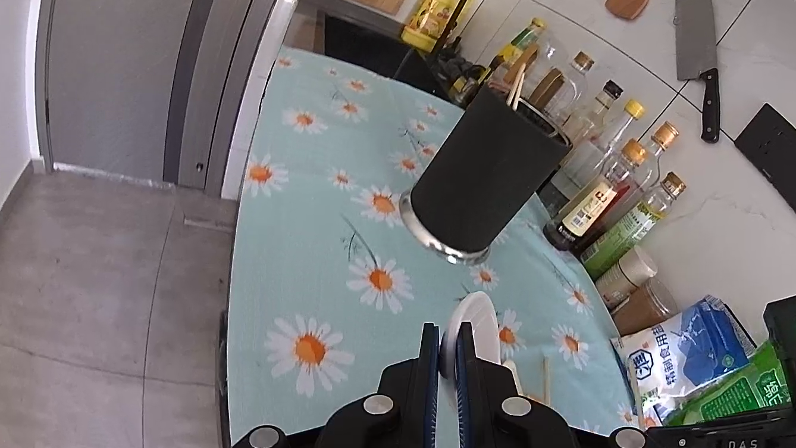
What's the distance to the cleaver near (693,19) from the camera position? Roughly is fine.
44 centimetres.

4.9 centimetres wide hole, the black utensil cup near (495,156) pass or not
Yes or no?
No

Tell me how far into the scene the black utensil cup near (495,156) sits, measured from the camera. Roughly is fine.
Looks like 32 centimetres.

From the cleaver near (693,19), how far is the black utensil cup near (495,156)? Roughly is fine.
About 50 centimetres apart.

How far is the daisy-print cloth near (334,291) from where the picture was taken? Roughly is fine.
Roughly 28 centimetres.

